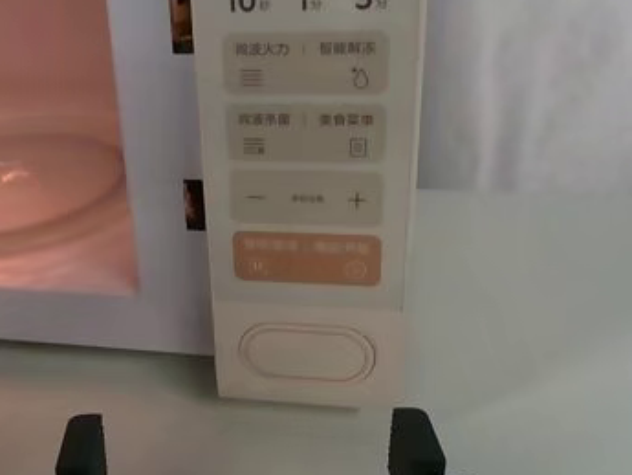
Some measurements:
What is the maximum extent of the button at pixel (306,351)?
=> 5.7 cm.
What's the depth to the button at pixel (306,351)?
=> 30.7 cm.
